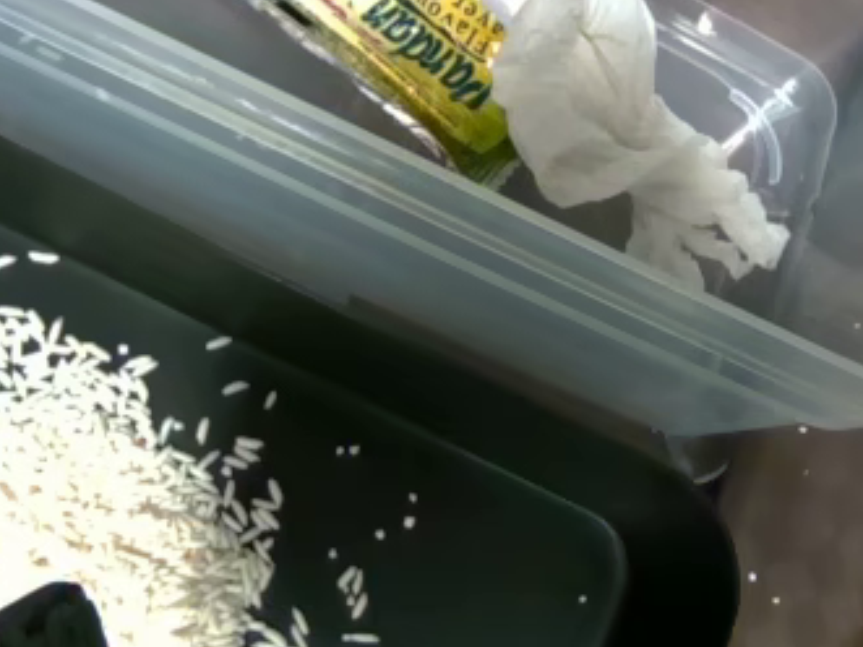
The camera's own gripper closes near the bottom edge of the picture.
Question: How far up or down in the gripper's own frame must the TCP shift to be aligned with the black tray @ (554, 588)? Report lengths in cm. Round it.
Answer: Down by 8 centimetres

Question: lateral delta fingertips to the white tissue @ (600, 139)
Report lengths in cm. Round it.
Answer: Right by 3 centimetres

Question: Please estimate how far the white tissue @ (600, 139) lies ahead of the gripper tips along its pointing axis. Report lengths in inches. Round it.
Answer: Approx. 5 inches

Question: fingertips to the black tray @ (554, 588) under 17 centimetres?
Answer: Yes

